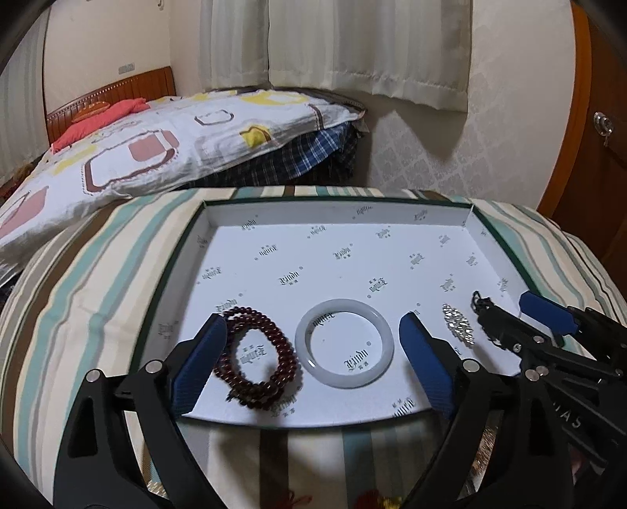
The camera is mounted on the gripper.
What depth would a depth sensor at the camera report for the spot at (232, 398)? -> Approx. 12.8 centimetres
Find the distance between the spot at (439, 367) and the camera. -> Approx. 7.1 centimetres
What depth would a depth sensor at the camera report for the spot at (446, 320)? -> Approx. 17.5 centimetres
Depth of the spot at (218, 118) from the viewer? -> Approx. 59.1 centimetres
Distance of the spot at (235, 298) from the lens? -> Approx. 18.9 centimetres
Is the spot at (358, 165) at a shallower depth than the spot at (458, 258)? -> No
